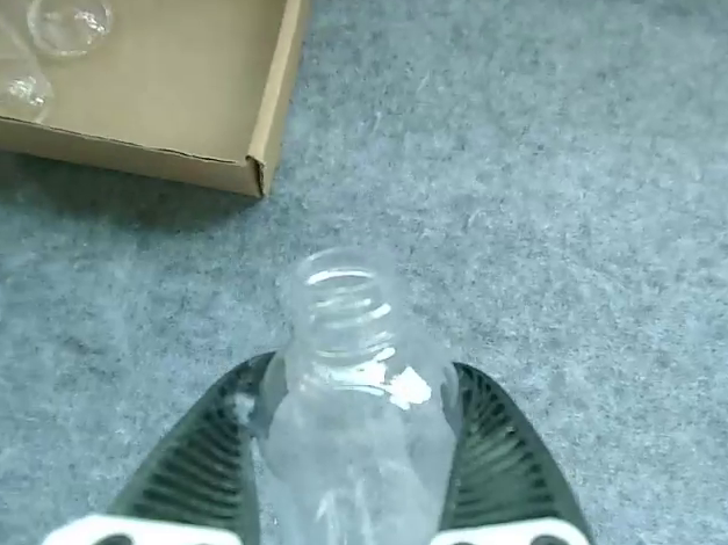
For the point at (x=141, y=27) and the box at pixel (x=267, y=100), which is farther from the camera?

point at (x=141, y=27)

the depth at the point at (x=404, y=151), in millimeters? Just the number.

244

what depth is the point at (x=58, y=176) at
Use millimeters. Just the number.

228

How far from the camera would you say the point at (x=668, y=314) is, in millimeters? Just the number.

238

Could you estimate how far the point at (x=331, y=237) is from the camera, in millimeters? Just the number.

232

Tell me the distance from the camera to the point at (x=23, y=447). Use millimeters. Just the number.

204

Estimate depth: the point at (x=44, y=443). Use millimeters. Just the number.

205

